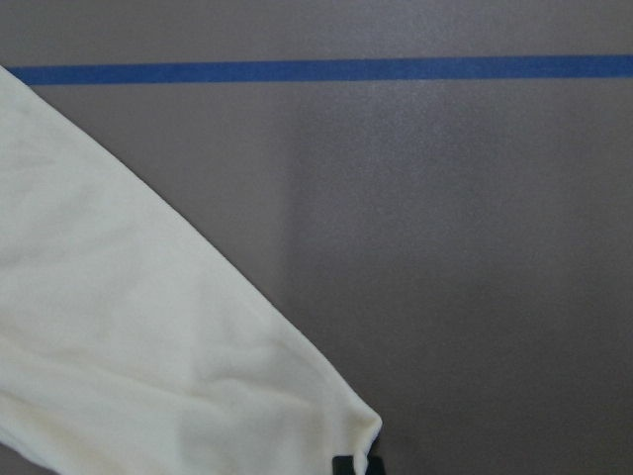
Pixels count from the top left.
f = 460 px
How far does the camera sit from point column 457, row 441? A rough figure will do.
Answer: The distance between the lens and point column 457, row 441 is 159 mm.
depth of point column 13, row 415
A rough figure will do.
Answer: The image puts point column 13, row 415 at a depth of 174 mm.
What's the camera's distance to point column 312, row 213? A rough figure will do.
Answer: In camera coordinates, point column 312, row 213 has a depth of 186 mm.
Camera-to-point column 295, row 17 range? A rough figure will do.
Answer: Relative to the camera, point column 295, row 17 sits at a depth of 208 mm.
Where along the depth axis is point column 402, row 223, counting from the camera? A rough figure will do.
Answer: As far as I can tell, point column 402, row 223 is 180 mm from the camera.
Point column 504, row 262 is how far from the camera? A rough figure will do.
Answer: The distance between the lens and point column 504, row 262 is 171 mm.
